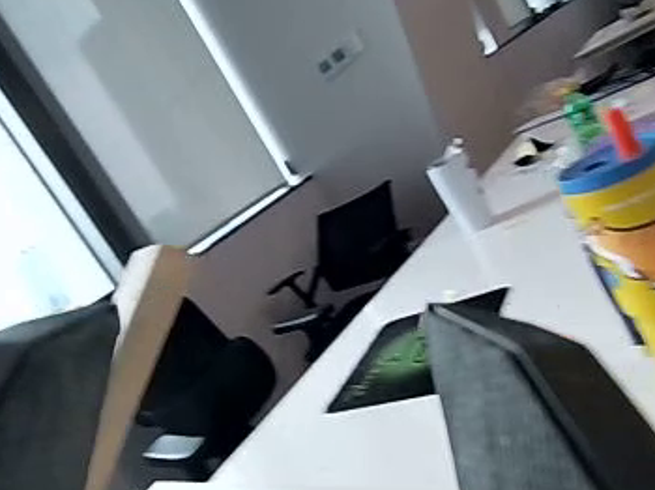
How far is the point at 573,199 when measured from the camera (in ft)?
1.632

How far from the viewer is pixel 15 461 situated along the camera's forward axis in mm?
62

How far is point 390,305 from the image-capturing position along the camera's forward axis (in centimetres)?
109.7

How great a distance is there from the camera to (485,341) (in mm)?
80

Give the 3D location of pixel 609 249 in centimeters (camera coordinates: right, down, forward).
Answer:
(22.4, 0.6, 49.2)

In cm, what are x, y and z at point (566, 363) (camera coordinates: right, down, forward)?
(2.9, 1.5, 7.2)

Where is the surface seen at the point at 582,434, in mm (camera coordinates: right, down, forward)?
(27, 20, 62)

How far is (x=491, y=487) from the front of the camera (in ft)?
0.251

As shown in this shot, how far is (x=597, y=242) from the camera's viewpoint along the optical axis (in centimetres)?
49.6

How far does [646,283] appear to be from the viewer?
48.4 centimetres

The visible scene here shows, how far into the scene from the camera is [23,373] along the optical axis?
0.064 metres

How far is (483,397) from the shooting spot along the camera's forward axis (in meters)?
0.079
